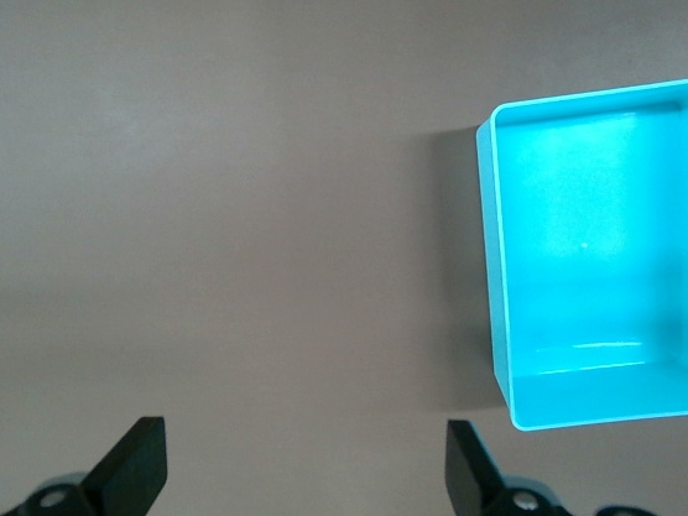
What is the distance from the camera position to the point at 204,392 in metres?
0.58

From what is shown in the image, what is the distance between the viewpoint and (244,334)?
571mm

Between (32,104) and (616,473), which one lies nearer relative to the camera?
(32,104)

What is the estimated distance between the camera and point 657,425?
22.40 inches

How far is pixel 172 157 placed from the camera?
540 mm

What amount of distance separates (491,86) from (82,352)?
0.57m

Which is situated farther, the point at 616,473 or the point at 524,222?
the point at 616,473

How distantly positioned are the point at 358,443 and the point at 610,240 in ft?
1.25

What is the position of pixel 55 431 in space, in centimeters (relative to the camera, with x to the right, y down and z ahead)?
(-36.5, 21.9, 60.0)

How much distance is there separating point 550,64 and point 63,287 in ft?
2.00

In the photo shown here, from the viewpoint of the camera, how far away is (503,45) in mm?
509

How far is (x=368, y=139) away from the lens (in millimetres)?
530

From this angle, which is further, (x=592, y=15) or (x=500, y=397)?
(x=500, y=397)

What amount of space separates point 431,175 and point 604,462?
0.41 metres

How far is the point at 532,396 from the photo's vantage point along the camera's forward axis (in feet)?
1.72

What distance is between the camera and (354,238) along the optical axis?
21.59 inches

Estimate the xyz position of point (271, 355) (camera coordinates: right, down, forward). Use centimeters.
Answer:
(-8.7, 11.7, 57.4)

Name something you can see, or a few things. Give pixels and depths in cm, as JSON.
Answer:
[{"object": "cyan bin", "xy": [500, 267], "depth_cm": 45.5}]
